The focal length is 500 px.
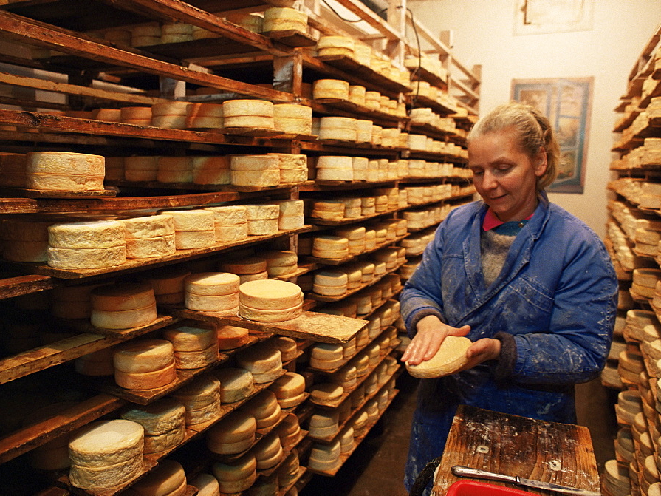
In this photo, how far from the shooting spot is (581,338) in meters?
1.88

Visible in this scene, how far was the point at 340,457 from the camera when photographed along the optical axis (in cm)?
391

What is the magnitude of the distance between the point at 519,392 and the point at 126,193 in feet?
8.47

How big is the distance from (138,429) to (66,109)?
237cm

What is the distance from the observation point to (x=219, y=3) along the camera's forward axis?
2818 millimetres

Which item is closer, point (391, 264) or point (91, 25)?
point (91, 25)

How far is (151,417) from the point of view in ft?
7.17

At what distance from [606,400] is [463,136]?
4.17m

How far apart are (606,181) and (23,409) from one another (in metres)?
8.55

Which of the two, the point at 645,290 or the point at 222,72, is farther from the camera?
the point at 645,290

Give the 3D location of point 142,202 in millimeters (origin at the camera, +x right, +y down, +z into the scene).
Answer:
(-762, -186, 2063)

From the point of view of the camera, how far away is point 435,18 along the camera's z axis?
8807 mm

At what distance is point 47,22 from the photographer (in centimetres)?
303

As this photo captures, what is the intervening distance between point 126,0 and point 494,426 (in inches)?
84.9

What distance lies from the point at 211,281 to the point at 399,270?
11.5 ft

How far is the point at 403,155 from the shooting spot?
17.2 feet

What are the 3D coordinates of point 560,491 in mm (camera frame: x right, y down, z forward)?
(651, 689, 1408)

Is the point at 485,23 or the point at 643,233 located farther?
the point at 485,23

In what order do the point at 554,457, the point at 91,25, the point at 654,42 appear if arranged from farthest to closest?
the point at 654,42 > the point at 91,25 > the point at 554,457

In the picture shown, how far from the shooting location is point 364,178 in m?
3.88

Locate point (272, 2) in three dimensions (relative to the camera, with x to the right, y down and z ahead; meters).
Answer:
(-0.31, -1.32, 2.71)

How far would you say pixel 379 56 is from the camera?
414 cm

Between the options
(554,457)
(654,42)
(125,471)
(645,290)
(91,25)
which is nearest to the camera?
(554,457)
